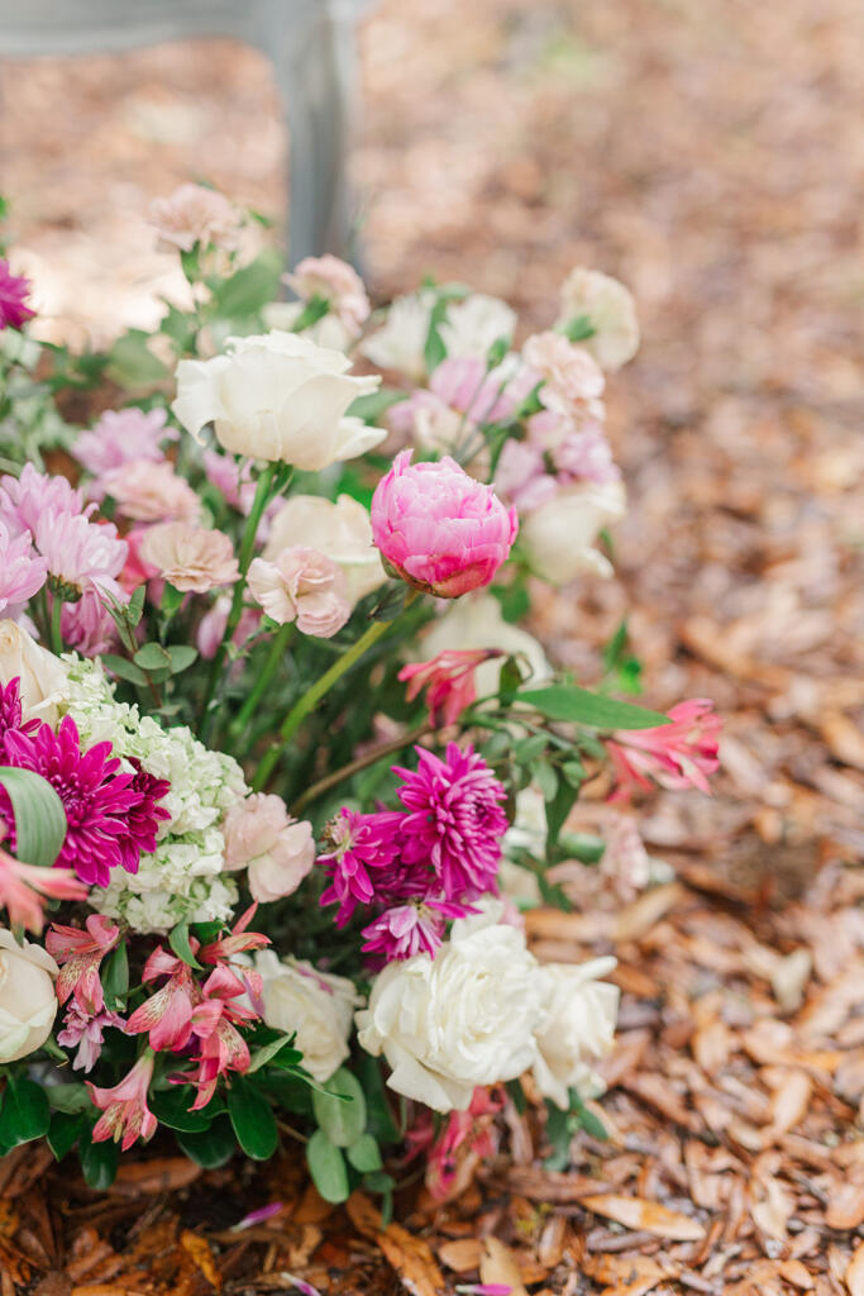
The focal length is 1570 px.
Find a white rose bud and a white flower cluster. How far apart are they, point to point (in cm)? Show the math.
White rose bud: at (277, 399), depth ≈ 63.2 cm
White flower cluster: at (186, 805), depth ≈ 62.9 cm
Gap in the image plane ≈ 16.7 cm
Depth gap = 63.2 - 62.9 = 0.3 cm
Total distance = √(gap in the image plane² + depth gap²) = √(16.7² + 0.3²) = 16.7 cm
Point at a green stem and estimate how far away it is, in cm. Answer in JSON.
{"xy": [237, 589], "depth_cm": 69.4}
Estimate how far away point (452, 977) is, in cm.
66.6
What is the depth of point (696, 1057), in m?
0.872
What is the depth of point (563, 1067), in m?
0.741
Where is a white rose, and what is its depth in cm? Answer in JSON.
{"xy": [457, 1014], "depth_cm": 65.8}
